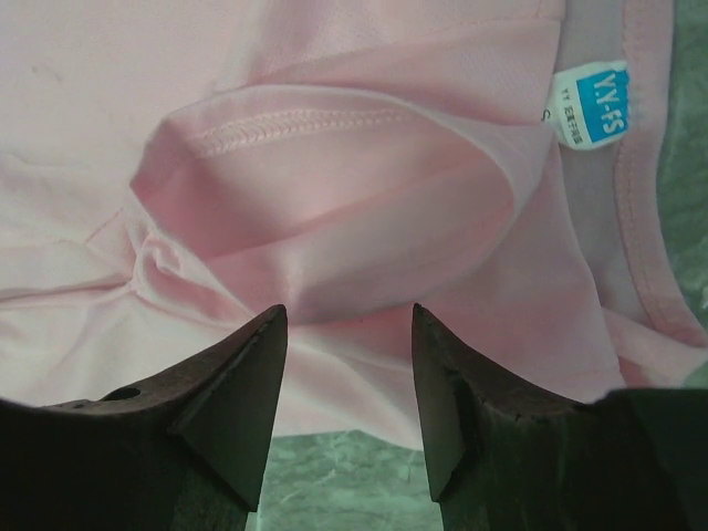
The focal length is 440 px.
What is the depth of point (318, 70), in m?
0.147
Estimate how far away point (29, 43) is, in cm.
16.2
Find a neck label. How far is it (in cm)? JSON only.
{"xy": [592, 102], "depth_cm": 13.6}
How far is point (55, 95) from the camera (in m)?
0.168
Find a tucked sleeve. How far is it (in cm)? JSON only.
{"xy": [333, 188], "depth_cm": 15.7}
